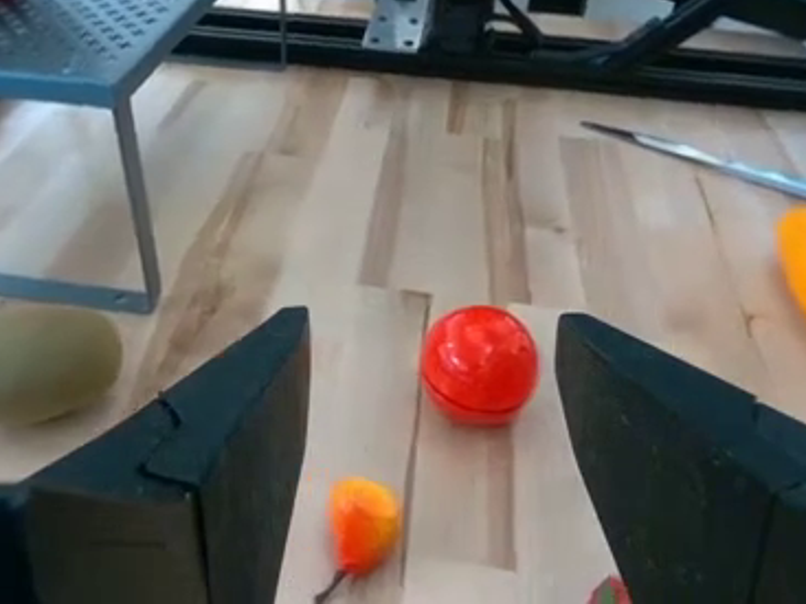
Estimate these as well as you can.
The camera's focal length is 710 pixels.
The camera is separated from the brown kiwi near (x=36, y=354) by 0.30 m.
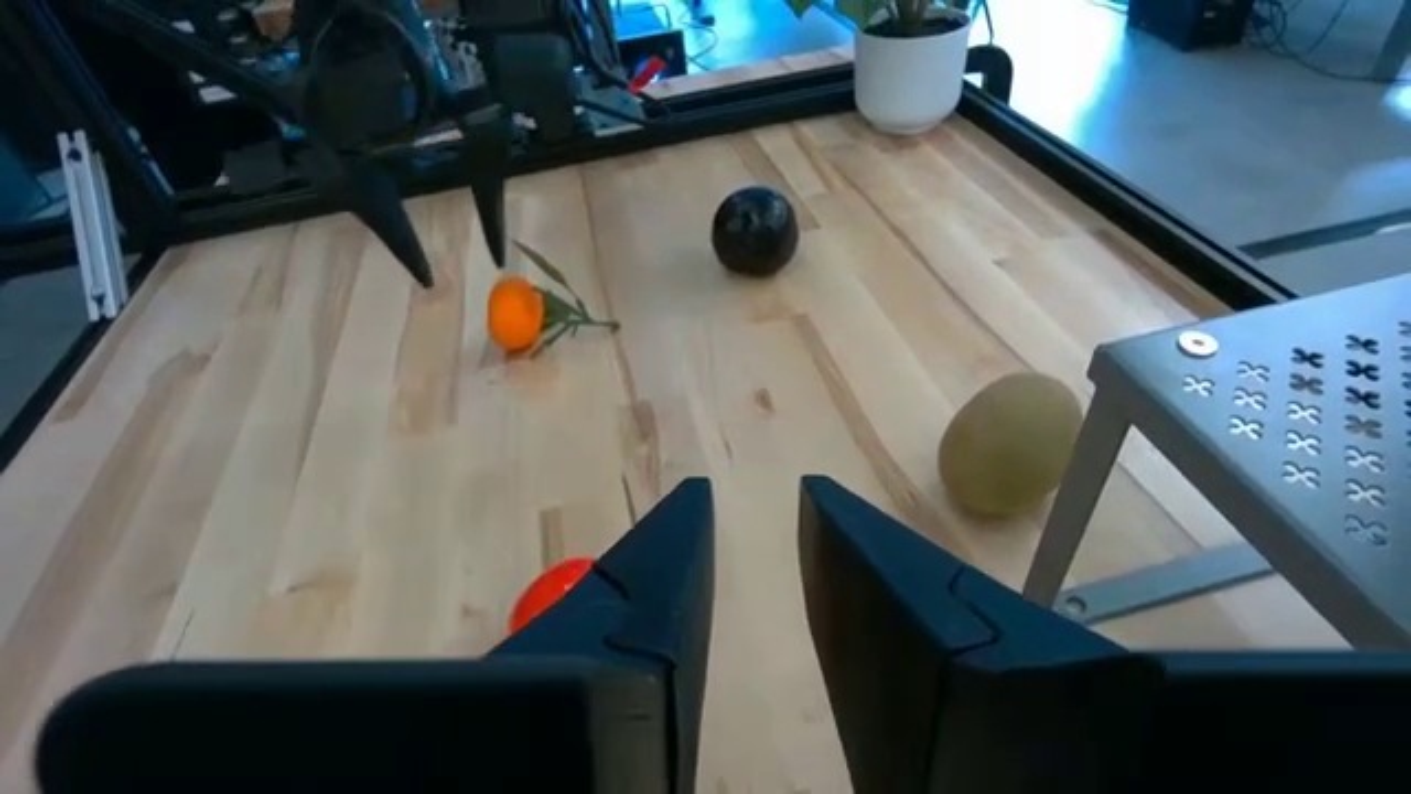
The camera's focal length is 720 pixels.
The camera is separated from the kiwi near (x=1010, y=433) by 0.30 m.
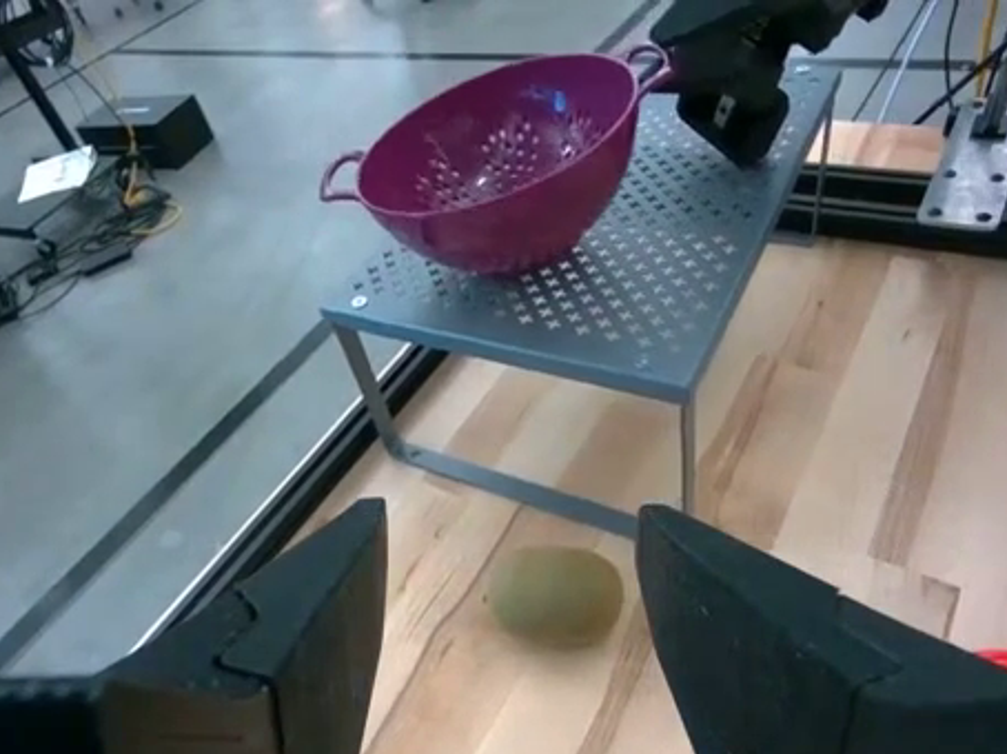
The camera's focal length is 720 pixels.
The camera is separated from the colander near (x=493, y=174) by 0.41 m.
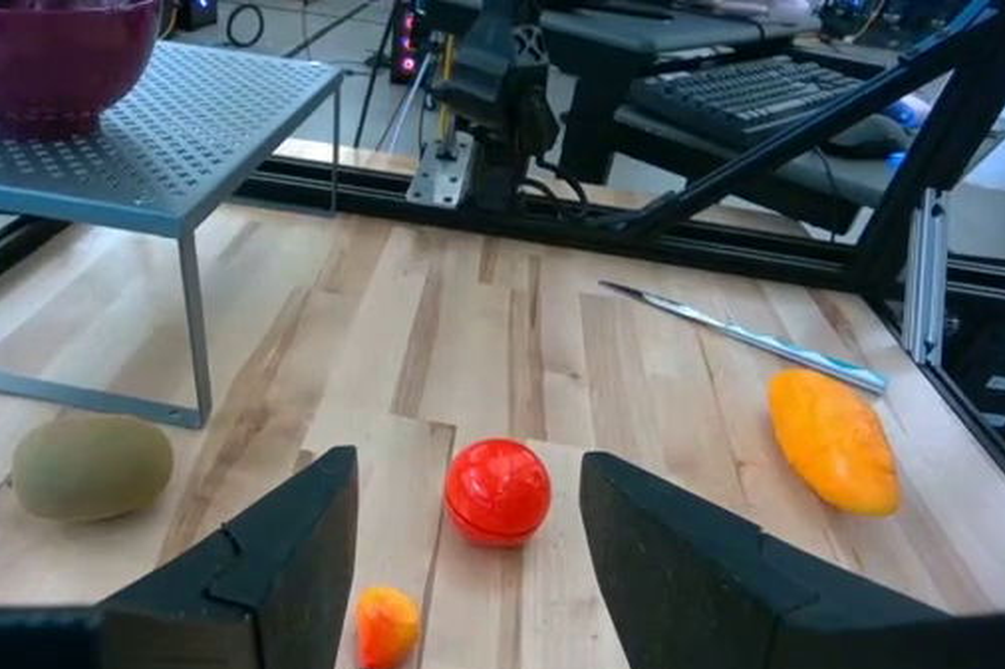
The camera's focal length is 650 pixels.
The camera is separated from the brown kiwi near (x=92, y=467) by 0.29 m.
